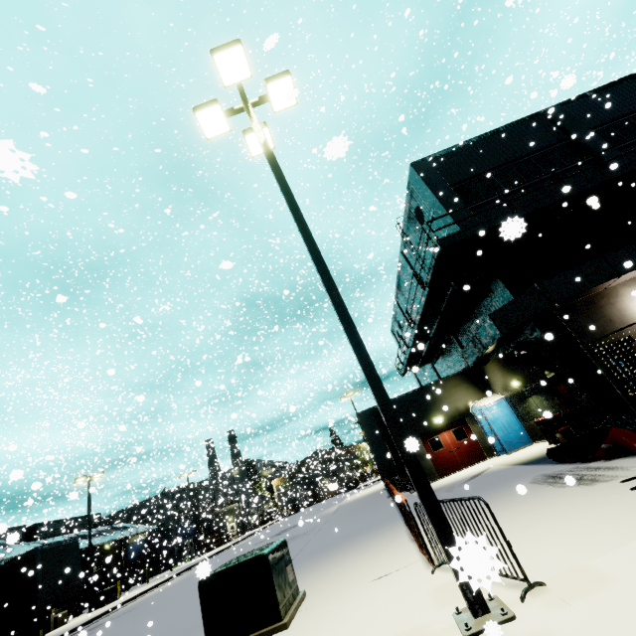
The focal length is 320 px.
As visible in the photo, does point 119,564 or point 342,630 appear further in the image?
point 119,564

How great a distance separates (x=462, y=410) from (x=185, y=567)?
1196 inches

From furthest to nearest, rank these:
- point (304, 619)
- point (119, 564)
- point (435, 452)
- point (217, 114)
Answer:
1. point (119, 564)
2. point (435, 452)
3. point (217, 114)
4. point (304, 619)

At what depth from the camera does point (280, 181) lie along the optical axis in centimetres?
625

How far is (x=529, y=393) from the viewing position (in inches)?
626

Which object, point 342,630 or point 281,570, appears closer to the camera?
point 342,630

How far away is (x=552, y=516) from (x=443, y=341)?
1871 centimetres

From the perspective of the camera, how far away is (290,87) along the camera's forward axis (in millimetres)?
7578

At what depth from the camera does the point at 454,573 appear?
3338 mm

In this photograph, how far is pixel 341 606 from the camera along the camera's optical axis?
5051 millimetres

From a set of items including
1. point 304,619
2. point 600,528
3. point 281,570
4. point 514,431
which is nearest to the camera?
point 600,528

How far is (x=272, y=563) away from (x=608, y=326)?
48.2 feet

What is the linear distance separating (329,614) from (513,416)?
1608 centimetres

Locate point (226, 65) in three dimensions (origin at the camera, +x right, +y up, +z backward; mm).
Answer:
(-1957, 5384, -6770)

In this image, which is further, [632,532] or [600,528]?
[600,528]

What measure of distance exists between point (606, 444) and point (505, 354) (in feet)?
30.1

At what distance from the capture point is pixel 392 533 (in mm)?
8766

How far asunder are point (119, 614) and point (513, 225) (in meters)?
27.3

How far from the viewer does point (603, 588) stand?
114 inches

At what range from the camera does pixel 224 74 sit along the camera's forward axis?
689 centimetres

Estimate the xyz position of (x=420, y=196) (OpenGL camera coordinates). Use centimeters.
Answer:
(597, 706, -1845)

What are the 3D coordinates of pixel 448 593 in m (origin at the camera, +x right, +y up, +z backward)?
(1.64, -3.47, -4.00)

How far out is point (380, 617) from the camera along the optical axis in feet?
13.6
